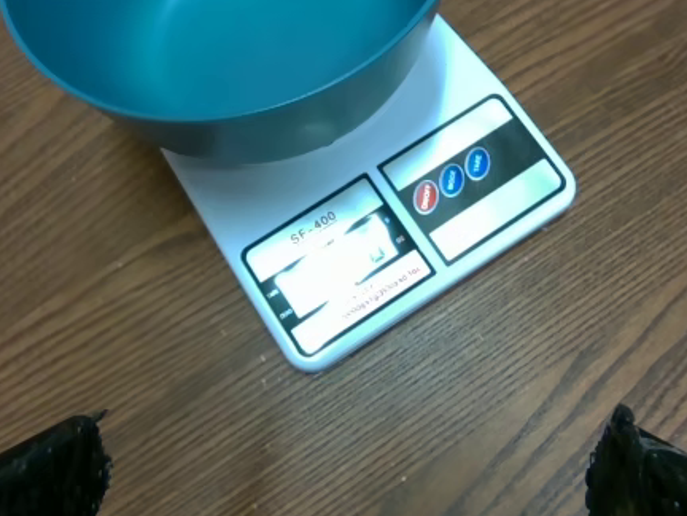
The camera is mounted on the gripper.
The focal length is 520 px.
pixel x=350, y=276 depth from viewpoint	22.5 cm.
the white scale at x=372, y=230 z distance from camera	23.0 cm.
distance between pixel x=640, y=346 and the white scale at x=372, y=230	12.8 cm.
pixel x=217, y=387 distance from viewpoint	23.2 cm.
range to pixel x=377, y=405	22.3 cm.
distance from camera to pixel x=592, y=333	22.4 cm.
pixel x=640, y=346 observed depth	22.0 cm.
camera-to-pixel x=105, y=32 distance	23.0 cm.
